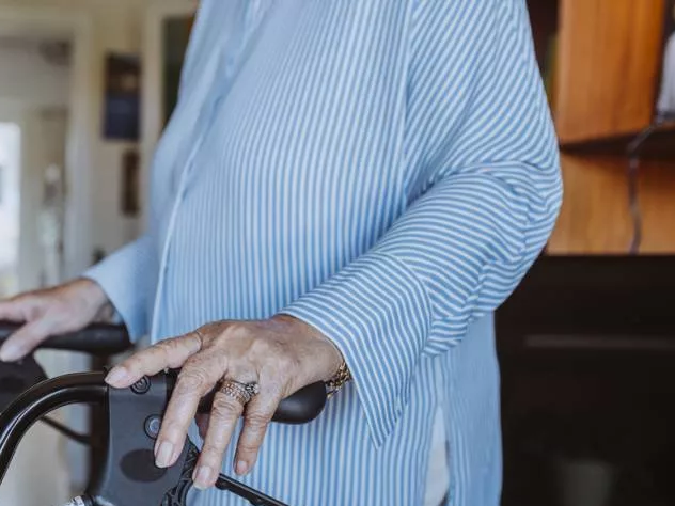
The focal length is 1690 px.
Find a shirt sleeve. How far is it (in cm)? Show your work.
Pixel: (129, 283)
Opposite edges: (126, 244), (136, 340)
Apparent size = √((136 - 126)² + (340 - 244)²) = 97 px
True size ≈ 11.7 cm
Distance = focal length × true size / apparent size = 1690 × 11.7 / 97 = 203.8 cm
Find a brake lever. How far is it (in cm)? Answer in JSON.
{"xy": [174, 485], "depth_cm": 136.3}
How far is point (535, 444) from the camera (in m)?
2.830
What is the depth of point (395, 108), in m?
1.673
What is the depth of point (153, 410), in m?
1.348
